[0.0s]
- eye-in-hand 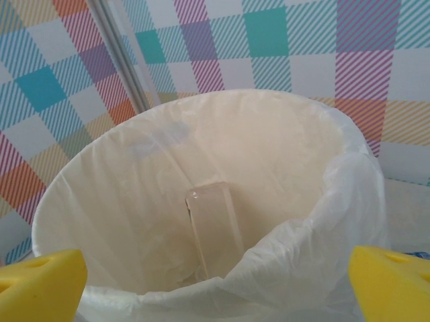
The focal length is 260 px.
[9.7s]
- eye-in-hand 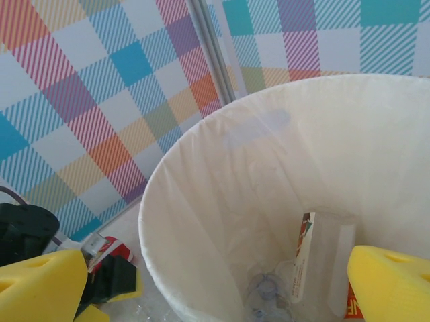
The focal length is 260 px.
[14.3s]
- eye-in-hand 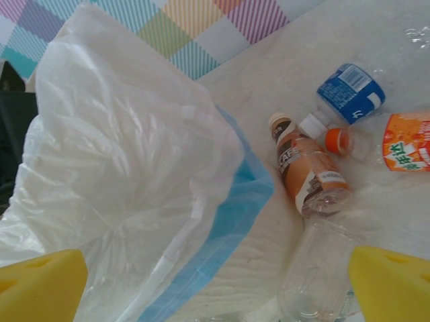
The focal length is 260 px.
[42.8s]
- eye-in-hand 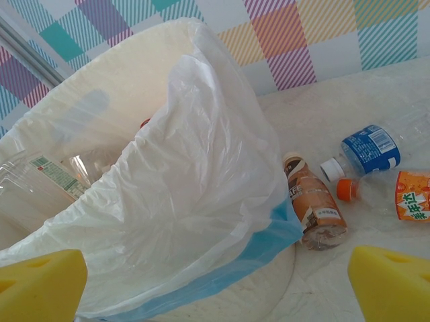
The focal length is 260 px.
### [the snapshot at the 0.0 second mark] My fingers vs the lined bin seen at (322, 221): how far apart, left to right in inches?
2.3 to the right

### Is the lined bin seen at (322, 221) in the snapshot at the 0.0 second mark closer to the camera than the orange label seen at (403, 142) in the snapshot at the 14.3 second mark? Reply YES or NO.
YES.

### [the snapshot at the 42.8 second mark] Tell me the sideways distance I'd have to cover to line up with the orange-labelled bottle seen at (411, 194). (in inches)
8.5 to the right

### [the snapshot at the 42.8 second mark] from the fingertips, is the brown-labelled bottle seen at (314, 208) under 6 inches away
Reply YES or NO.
NO.

